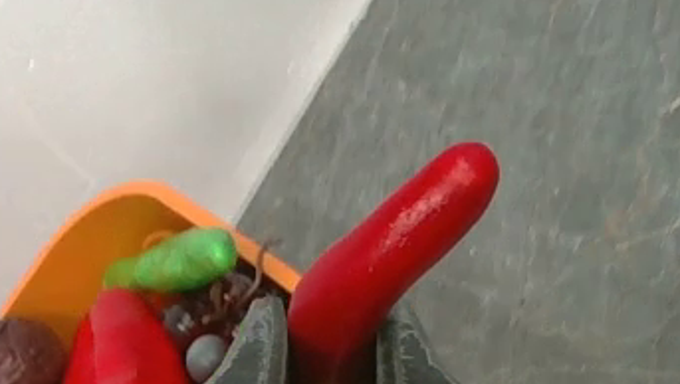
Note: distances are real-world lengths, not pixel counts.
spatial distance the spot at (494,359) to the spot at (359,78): 28 centimeters
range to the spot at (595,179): 51 centimeters
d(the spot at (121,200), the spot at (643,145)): 30 centimeters
